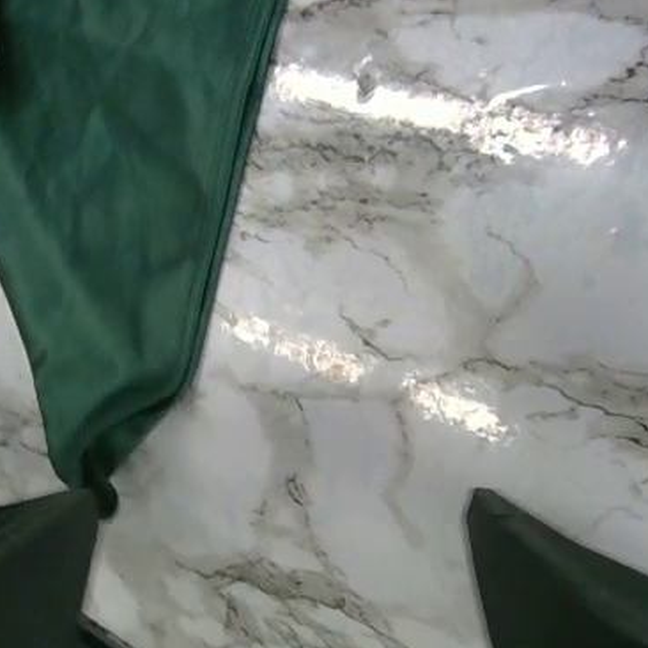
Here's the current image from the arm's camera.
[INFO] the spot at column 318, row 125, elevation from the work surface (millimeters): 0
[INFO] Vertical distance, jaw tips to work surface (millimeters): 109
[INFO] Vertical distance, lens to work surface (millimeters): 228
